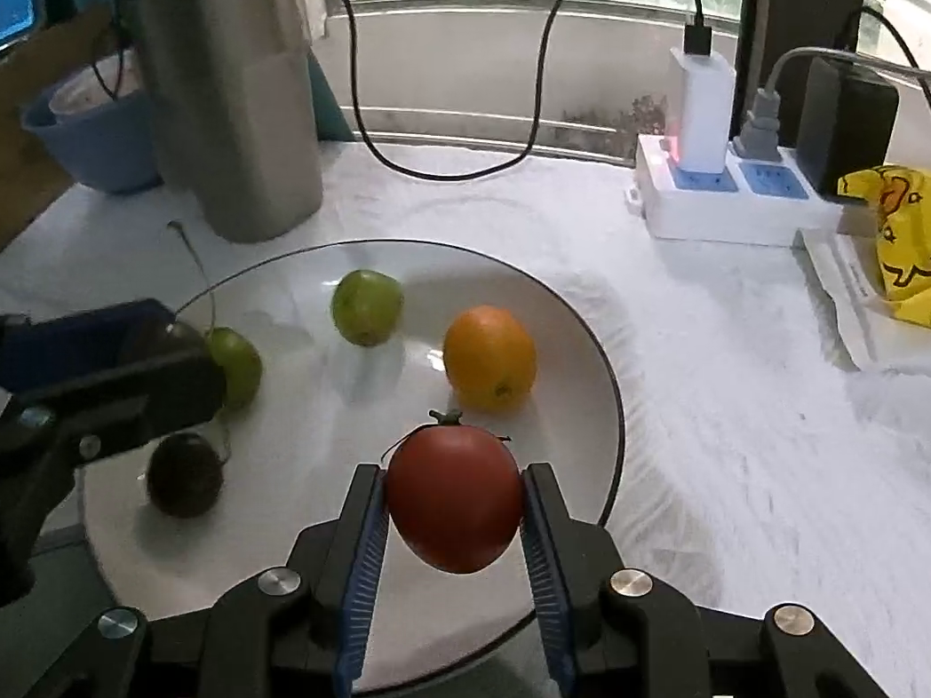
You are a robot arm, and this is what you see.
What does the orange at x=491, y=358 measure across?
about 0.031 m
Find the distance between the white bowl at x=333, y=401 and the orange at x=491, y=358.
about 0.065 m
